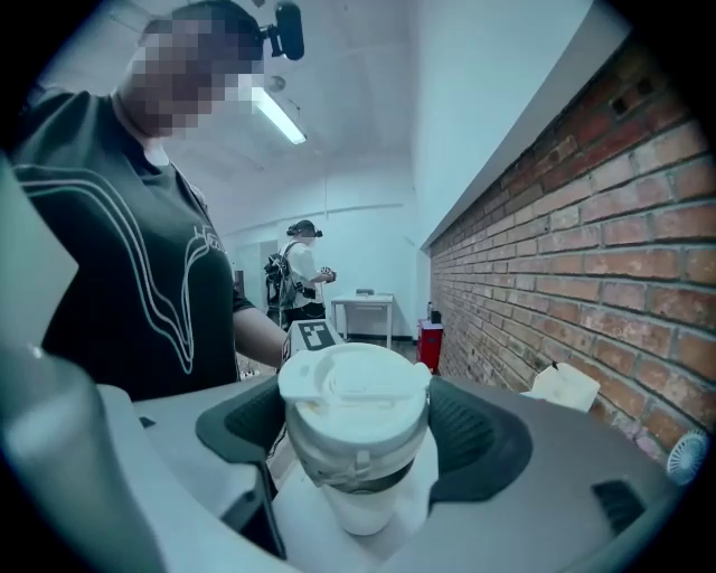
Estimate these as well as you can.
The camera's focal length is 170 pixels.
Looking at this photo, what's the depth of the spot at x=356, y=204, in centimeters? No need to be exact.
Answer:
It's about 231 cm away.
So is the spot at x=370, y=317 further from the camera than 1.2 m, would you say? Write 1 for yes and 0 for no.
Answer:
1
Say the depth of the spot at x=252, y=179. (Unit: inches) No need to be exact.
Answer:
The depth is 100 in.
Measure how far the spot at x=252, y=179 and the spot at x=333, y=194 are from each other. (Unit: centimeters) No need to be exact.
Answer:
roughly 177 cm
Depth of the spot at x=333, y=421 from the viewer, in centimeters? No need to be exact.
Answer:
It's roughly 6 cm from the lens.
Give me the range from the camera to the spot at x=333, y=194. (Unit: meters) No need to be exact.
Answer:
The depth is 2.35 m.
